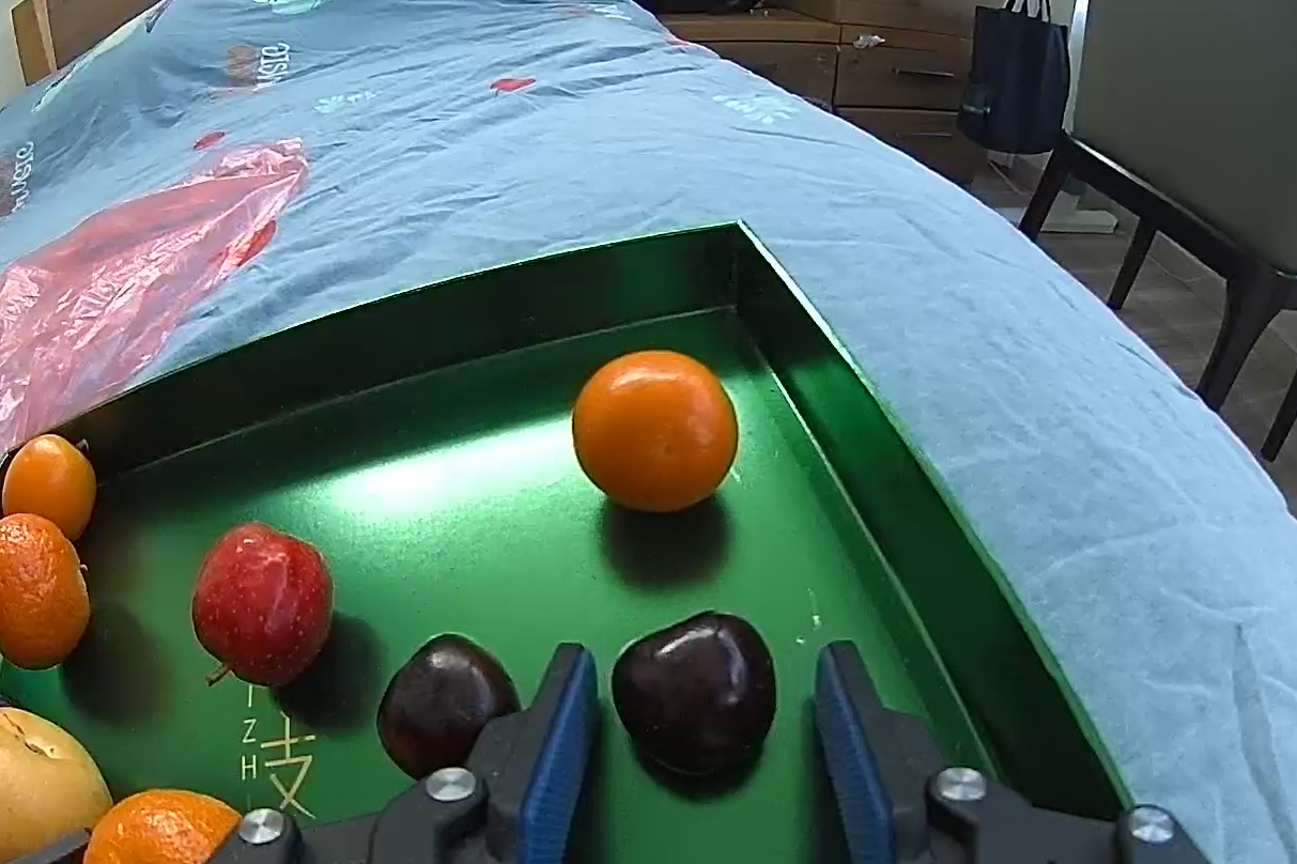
To set a sponge in the same half of the image as the shiny red apple, should the robot put it in the right or left half?
Answer:
Left.
If you edit the photo so the shiny red apple and the smooth round orange at x=655, y=429 trade places, would the shiny red apple then be on the left or right of the smooth round orange at x=655, y=429?
Answer:
Right.
